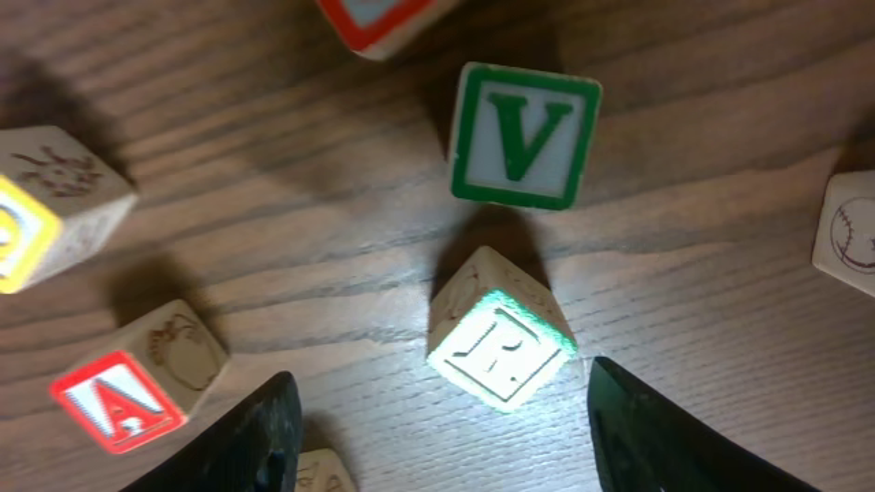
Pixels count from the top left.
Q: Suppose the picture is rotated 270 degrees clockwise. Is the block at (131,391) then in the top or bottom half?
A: bottom
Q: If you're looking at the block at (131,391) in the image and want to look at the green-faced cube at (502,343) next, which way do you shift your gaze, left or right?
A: right
